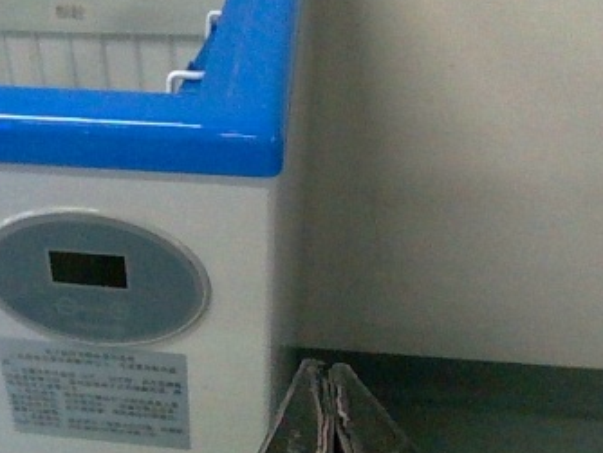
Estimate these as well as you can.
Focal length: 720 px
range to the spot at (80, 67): 0.818 m
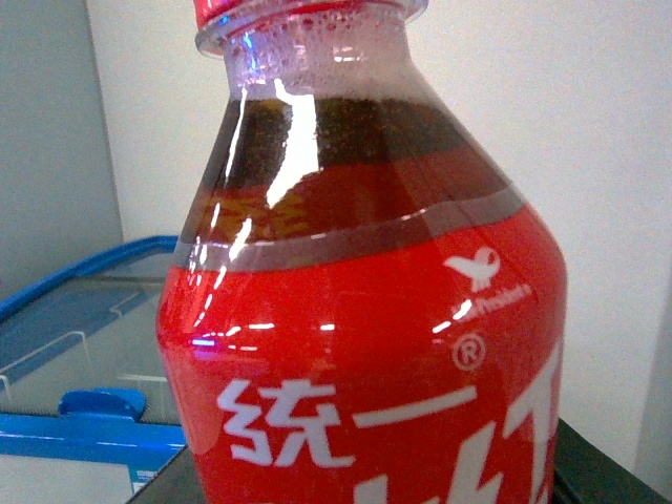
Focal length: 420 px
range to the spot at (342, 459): 0.068 m
